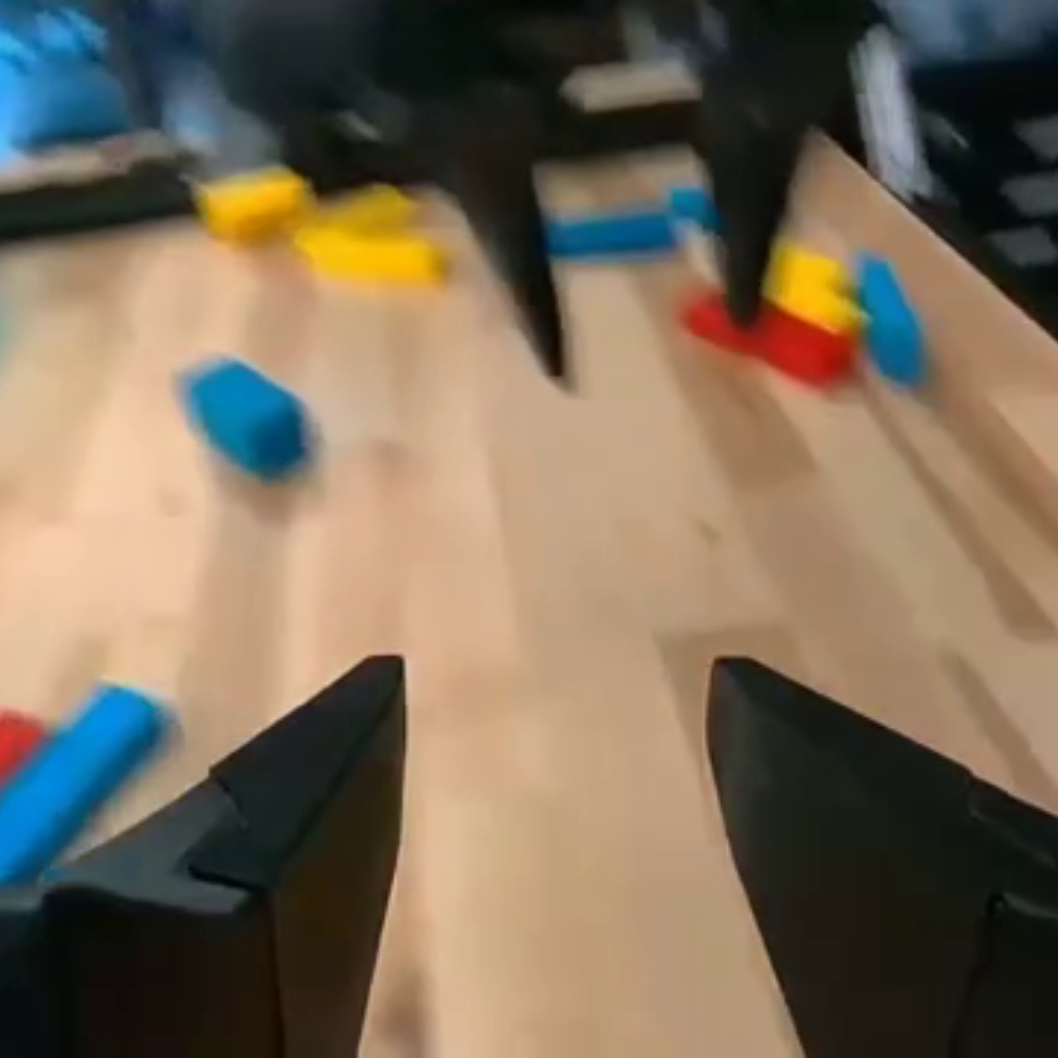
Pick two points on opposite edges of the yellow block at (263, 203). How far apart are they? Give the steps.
True size ≈ 7.2 cm
Edge pixels: (205, 219), (310, 192)
Size in pixels = √((310 - 205)² + (219 - 192)²) = 108 px
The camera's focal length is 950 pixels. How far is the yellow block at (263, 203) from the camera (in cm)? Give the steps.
Depth = focal length × true size / size in pixels = 950 × 7.2 / 108 = 63.3 cm
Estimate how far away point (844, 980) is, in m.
0.076
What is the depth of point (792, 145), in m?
0.219
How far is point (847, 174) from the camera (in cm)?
62.4
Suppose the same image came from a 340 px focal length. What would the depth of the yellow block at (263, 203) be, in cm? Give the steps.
Depth = focal length × true size / size in pixels = 340 × 7.2 / 108 = 22.7 cm
